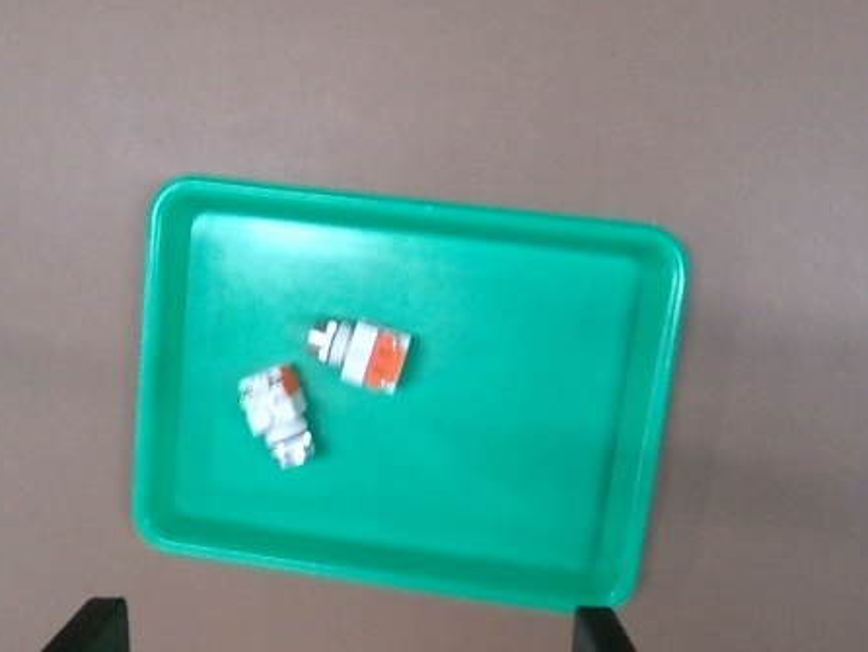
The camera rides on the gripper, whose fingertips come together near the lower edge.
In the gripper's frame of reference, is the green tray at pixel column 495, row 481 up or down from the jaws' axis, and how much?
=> down 1.8 inches
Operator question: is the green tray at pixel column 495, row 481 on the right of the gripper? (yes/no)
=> yes
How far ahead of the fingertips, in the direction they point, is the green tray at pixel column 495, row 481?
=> 13.4 inches
